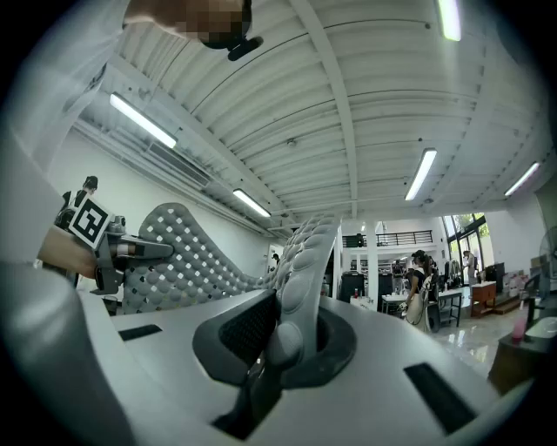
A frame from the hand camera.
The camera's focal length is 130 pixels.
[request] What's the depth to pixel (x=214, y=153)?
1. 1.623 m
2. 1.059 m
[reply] 1.
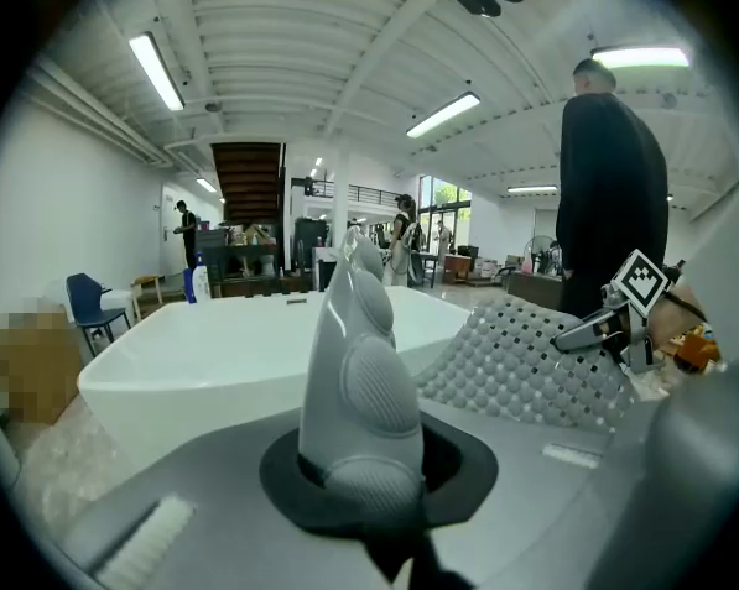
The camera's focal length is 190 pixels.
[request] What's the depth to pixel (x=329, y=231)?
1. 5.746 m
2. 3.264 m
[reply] 2.
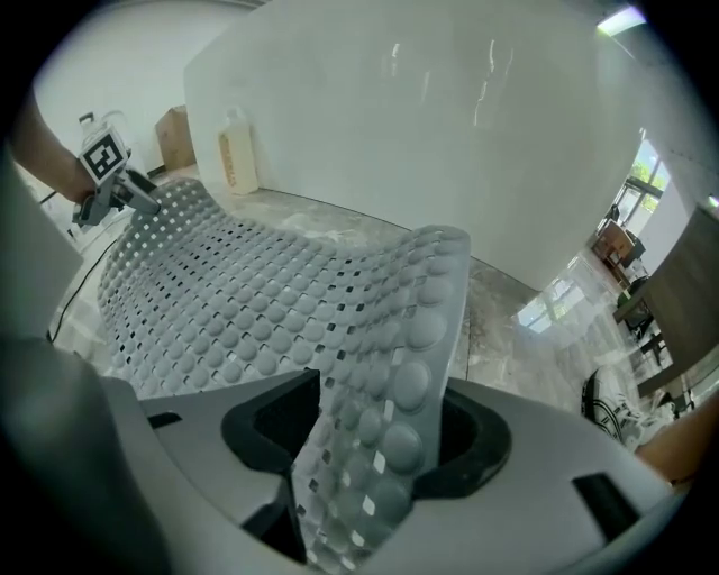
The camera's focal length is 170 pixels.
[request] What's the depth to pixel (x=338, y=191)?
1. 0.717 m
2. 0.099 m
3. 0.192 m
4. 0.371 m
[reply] 4.
